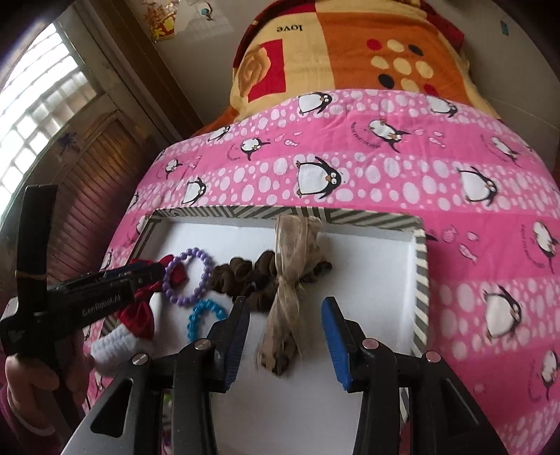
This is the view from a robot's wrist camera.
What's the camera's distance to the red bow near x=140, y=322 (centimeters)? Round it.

19 cm

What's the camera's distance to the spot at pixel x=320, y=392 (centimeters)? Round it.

14 cm

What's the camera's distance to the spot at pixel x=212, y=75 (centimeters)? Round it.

48 cm

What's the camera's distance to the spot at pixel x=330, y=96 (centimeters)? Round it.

25 cm

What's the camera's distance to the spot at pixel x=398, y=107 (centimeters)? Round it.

21 cm

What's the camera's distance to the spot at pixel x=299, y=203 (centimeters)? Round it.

23 cm

